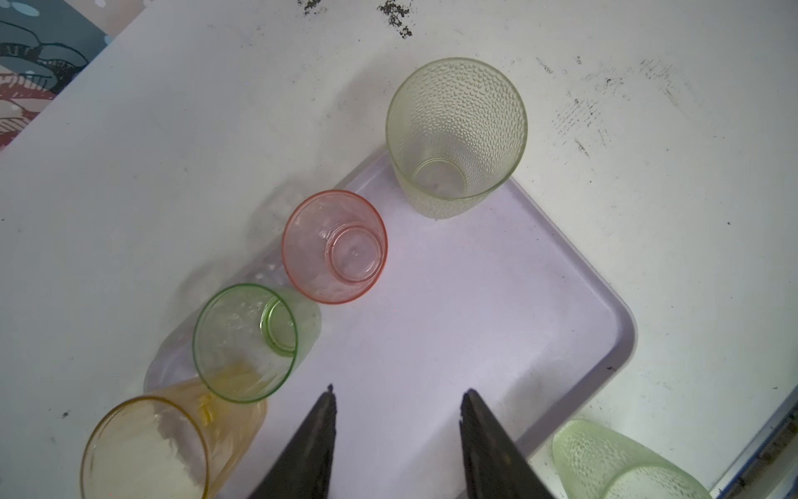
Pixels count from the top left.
A gripper starting at the camera moves straight at a fixed speed. Which of the pink dimpled plastic tumbler at <333, 236> or the pale green dimpled tumbler at <605, 466> takes more time to reach?
A: the pink dimpled plastic tumbler
B: the pale green dimpled tumbler
A
If this photo were rotated 90 degrees counterclockwise, would the pale green dimpled tumbler at <605, 466> be above or below the pink dimpled plastic tumbler at <333, 236>?
A: above
B: below
A
For an observer way out past the pink dimpled plastic tumbler at <333, 236> and the pale green dimpled tumbler at <605, 466>, facing the camera, which would be the foreground object, the pale green dimpled tumbler at <605, 466> or the pink dimpled plastic tumbler at <333, 236>?
A: the pale green dimpled tumbler
B: the pink dimpled plastic tumbler
B
If a vertical crop line were drawn between the pink dimpled plastic tumbler at <333, 236> and the pale green dimpled tumbler at <605, 466>, which side, right or left, should you keep to retain the pale green dimpled tumbler at <605, 466>?
A: right
B: left
A
